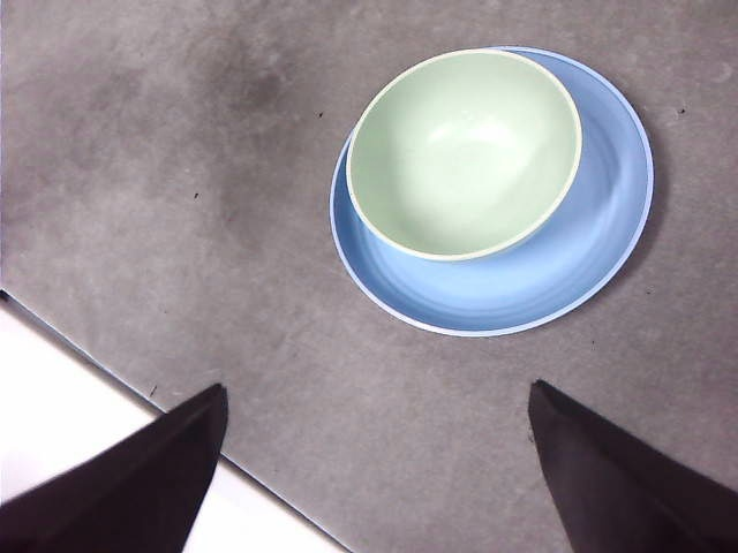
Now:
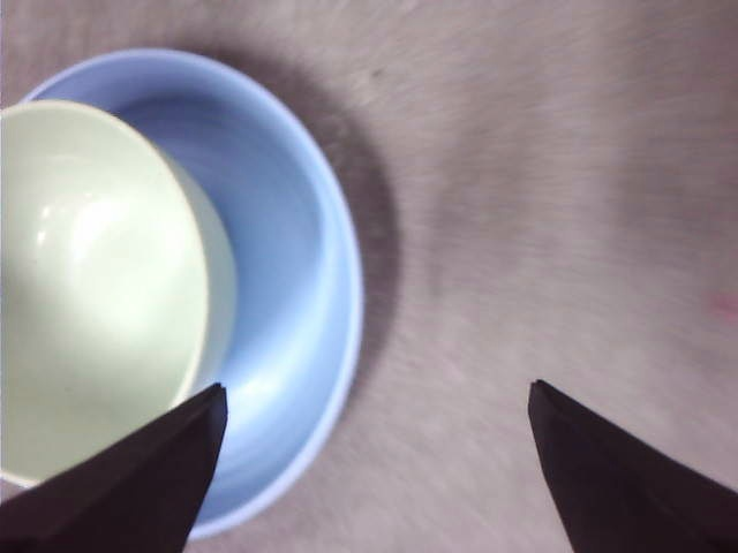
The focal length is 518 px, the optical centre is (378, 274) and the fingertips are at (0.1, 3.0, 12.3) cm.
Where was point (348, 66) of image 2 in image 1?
[663, 102]
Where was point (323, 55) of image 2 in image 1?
[648, 91]
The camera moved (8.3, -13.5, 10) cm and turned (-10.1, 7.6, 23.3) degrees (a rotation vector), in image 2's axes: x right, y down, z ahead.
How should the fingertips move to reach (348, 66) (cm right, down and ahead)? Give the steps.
Match in image 1: (663, 102)
Lens distortion: small
Without the rotation = (663, 102) rotated by (10.1, -7.6, -23.3) degrees = (492, -85)
Shift in y = -85 - 66 = -151 px
Pixels from centre = -85 - 274 = -359 px
Depth = (focal length * move down - pixels from centre * move ahead) / shift = (518 * (-13.5) - (-359) * 10) / (-151) = (-6993 - (-3590)) / (-151) = -3403 / (-151) = 22.5 cm
Right of the camera = (x - centre x) * depth / focal length = (348 - 378) * 22.5 / 518 = -1.3 cm
Down from the camera = (y - centre y) * depth / focal length = (66 - 274) * 22.5 / 518 = -9.0 cm
Offset = (right, down, depth) - fingertips = (-1.3, -9.0, 22.5) - (0.1, 3.0, 12.3) = (-1.4, -12.0, 10.2) cm
Between the fingers? no
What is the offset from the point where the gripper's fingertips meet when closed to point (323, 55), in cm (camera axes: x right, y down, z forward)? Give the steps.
Match in image 1: (648, 91)
Lens distortion: small
Without the rotation = (648, 91) rotated by (10.1, -7.6, -23.3) degrees = (474, -91)
Shift in x = 474 - 323 = 151 px
Pixels from centre = 474 - 378 = 96 px
Depth = (focal length * move right - pixels from centre * move ahead) / shift = (518 * 8.3 - 96 * 10) / 151 = (4299.4 - 960) / 151 = 3339.4 / 151 = 22.1 cm
Right of the camera = (x - centre x) * depth / focal length = (323 - 378) * 22.1 / 518 = -2.3 cm
Down from the camera = (y - centre y) * depth / focal length = (55 - 274) * 22.1 / 518 = -9.3 cm
Offset = (right, down, depth) - fingertips = (-2.3, -9.3, 22.1) - (0.1, 3.0, 12.3) = (-2.4, -12.3, 9.8) cm
Between the fingers? no
